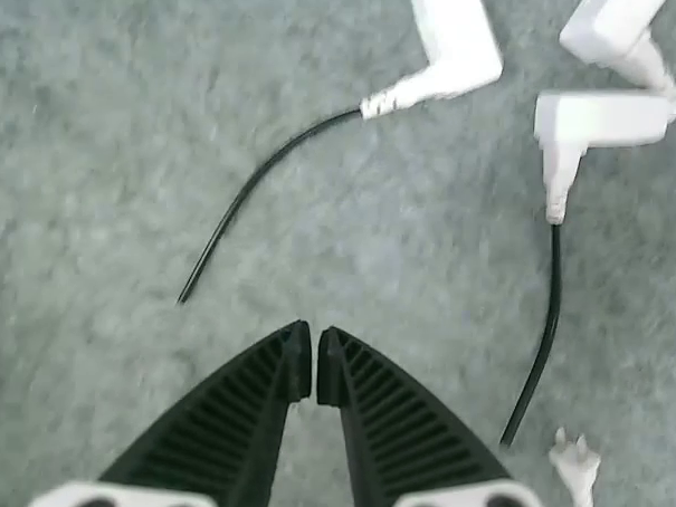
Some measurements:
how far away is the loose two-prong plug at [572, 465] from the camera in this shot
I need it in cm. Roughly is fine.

27

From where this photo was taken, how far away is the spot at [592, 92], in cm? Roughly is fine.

24

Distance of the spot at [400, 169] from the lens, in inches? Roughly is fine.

9

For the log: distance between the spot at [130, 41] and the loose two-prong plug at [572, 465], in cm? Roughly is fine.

30

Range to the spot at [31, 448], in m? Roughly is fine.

0.26

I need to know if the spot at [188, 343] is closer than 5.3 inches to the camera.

Nope

